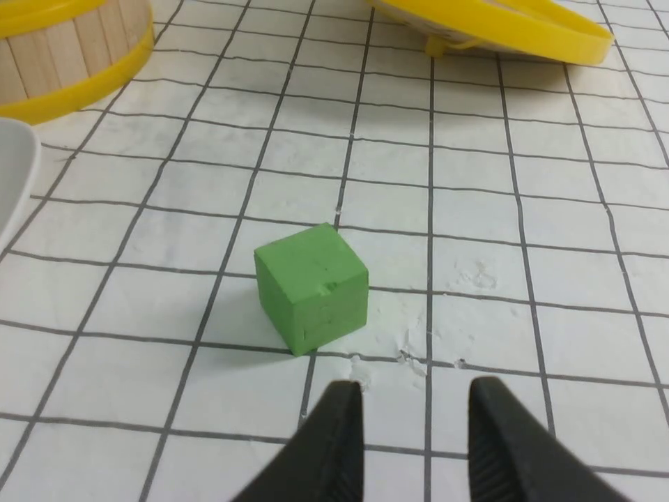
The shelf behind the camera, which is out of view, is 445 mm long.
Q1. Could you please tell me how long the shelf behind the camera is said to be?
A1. The shelf behind the camera is said to be 445 mm long.

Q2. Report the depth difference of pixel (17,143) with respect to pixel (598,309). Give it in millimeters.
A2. 44 mm

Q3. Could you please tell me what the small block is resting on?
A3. The green block is resting on a white surface marked with a grid of dark lines.

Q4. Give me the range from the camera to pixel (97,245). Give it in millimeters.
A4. 310 mm

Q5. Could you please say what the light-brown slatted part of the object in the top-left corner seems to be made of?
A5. Wood or bamboo, it seems

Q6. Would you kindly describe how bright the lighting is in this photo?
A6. Bright and fairly even

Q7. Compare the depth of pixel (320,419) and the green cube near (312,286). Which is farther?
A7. the green cube near (312,286)

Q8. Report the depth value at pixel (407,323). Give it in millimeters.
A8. 278 mm

